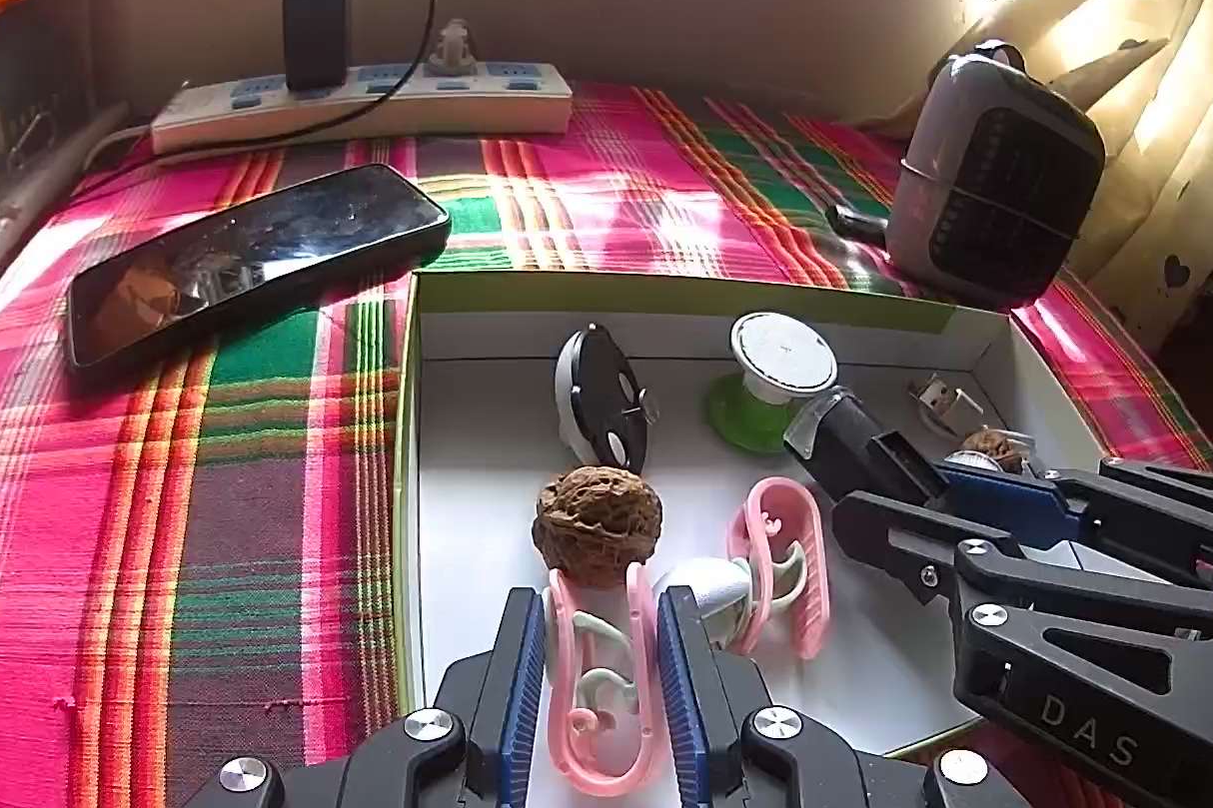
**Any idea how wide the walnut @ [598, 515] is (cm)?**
3.0 centimetres

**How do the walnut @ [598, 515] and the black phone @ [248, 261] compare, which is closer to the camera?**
the walnut

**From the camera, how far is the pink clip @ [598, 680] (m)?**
0.121 metres

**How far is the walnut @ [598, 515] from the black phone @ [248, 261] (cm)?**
17.1 centimetres

